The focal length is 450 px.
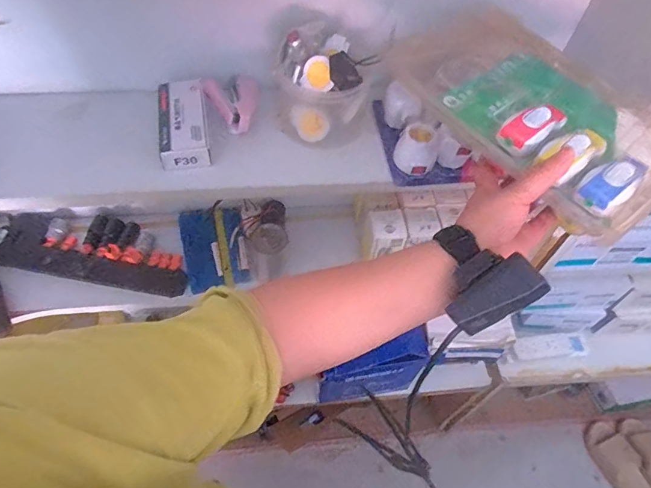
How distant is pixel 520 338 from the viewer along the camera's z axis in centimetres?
97.1

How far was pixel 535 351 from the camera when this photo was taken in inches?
38.49

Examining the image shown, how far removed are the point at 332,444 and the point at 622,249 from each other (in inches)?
37.98

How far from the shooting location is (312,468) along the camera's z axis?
4.501 feet

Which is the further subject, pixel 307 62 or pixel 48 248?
pixel 48 248

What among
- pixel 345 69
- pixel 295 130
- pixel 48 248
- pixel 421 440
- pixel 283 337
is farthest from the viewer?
pixel 421 440

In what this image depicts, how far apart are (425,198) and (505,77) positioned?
0.913ft

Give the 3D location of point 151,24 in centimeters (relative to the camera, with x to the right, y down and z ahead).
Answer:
(-20.3, -25.5, 51.7)

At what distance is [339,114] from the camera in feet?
1.769

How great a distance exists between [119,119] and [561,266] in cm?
76.0

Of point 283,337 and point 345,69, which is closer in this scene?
point 283,337

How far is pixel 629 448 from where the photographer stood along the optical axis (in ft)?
4.385

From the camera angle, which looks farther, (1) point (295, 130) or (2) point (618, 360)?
(2) point (618, 360)

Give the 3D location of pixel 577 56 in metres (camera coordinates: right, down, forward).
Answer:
(0.355, -0.265, 0.636)

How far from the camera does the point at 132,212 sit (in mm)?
837

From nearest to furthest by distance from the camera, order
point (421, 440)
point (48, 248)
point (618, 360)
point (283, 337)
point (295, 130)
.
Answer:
point (283, 337) < point (295, 130) < point (48, 248) < point (618, 360) < point (421, 440)

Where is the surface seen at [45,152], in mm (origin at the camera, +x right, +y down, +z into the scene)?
(-397, -130, 626)

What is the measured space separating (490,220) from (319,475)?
1259 millimetres

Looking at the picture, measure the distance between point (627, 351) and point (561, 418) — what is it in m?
0.384

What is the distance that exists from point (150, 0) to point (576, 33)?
56.0cm

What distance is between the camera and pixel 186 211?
0.832 m

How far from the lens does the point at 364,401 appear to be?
0.945 meters

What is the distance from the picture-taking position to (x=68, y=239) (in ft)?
2.630
